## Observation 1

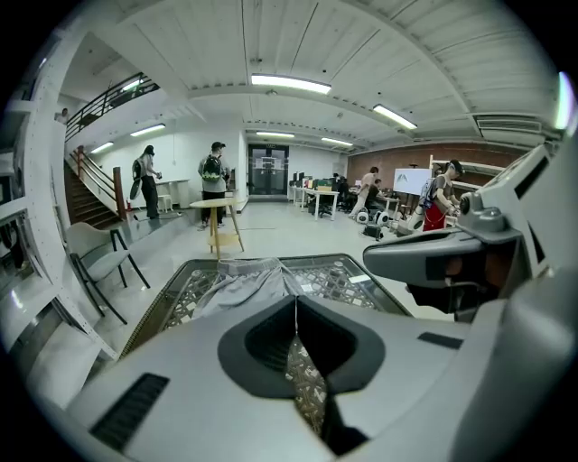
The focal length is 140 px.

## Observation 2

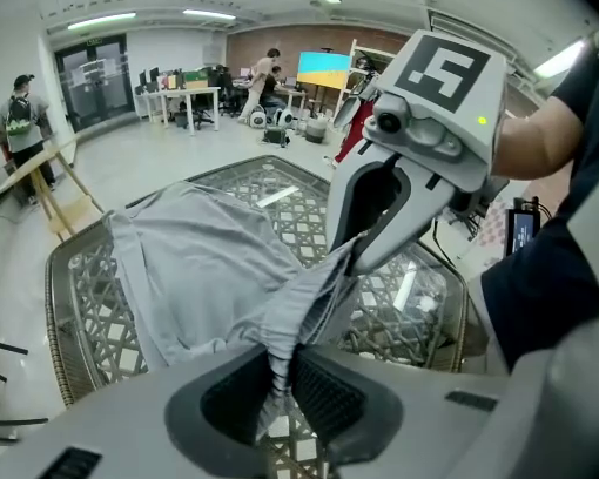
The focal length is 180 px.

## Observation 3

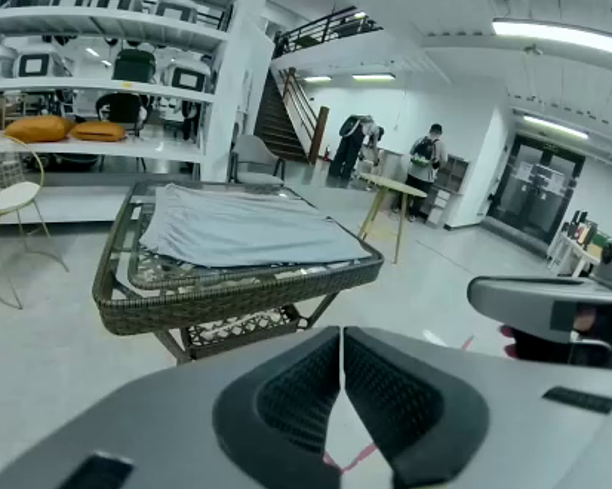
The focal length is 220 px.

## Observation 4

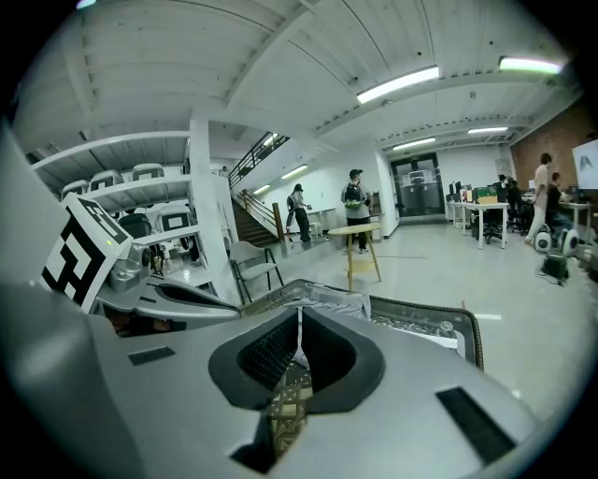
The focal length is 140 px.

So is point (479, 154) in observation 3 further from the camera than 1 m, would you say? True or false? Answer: True
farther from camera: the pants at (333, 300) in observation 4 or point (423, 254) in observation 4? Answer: My answer is point (423, 254) in observation 4.
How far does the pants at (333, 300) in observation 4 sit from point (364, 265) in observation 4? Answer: About 1.37 m, straight-line.
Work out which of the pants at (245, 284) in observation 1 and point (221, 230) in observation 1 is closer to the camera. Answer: The pants at (245, 284) in observation 1.
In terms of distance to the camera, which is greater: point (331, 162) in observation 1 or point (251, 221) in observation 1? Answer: It's point (331, 162) in observation 1.
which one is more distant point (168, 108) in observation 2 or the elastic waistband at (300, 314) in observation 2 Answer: That's point (168, 108) in observation 2.
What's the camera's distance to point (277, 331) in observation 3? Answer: Somewhere near 0.75 m.
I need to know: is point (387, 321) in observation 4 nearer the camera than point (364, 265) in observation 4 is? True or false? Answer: True
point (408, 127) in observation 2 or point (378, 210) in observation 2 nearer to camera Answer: Point (408, 127) in observation 2 is closest.
